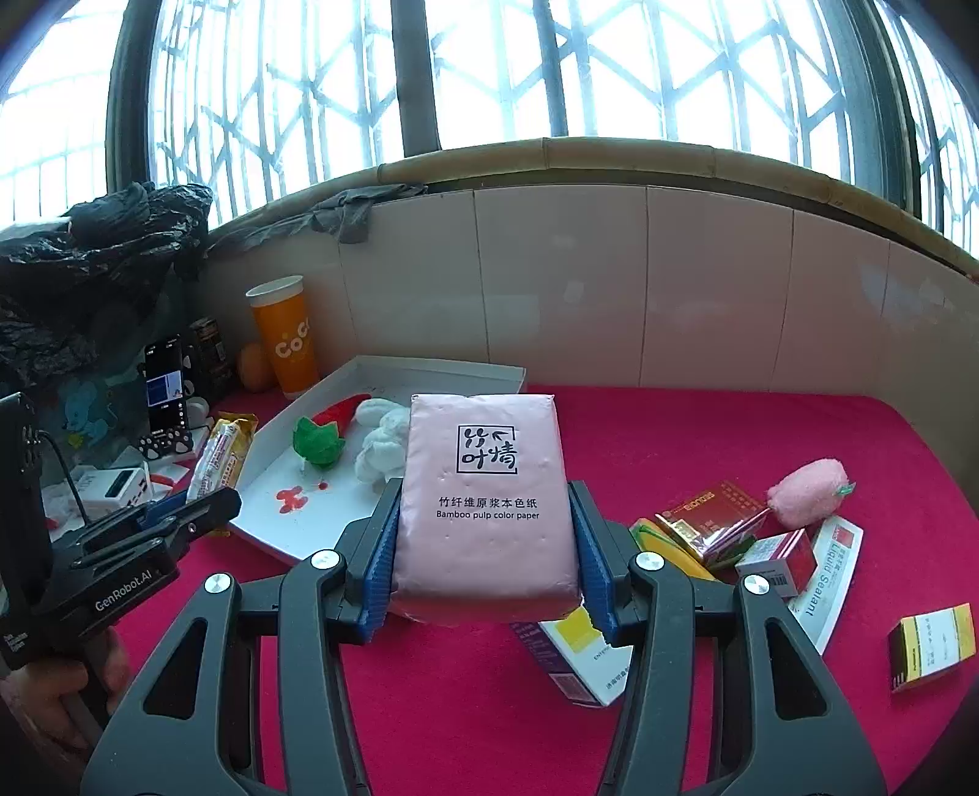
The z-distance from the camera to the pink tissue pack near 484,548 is 3.6 in.
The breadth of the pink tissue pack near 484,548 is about 1.8 in.
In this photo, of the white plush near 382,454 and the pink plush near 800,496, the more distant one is the white plush.
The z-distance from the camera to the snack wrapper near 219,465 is 7.2 in.
